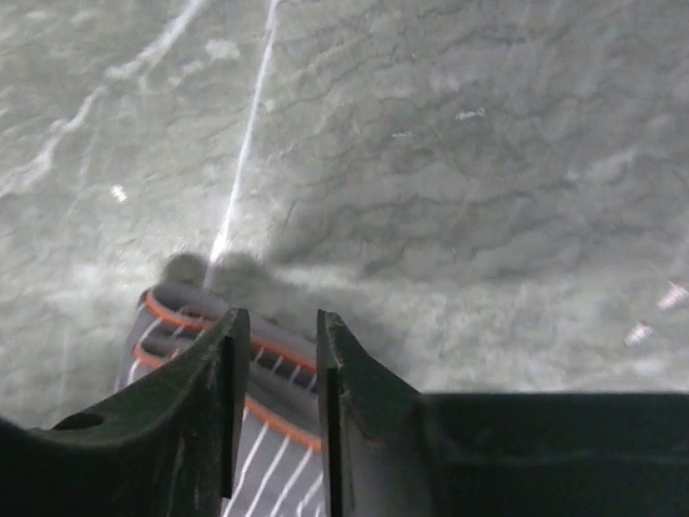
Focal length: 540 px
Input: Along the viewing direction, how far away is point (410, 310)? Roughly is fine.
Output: I'd estimate 17 cm.
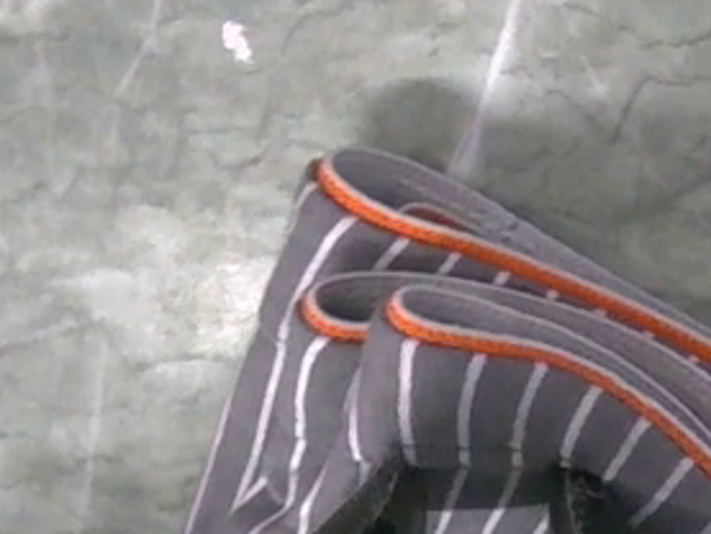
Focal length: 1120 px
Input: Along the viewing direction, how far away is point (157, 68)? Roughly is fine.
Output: I'd estimate 16 cm.
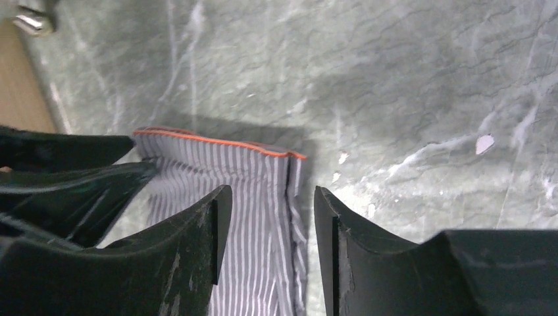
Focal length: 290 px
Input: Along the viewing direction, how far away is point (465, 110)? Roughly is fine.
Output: I'd estimate 15 cm.
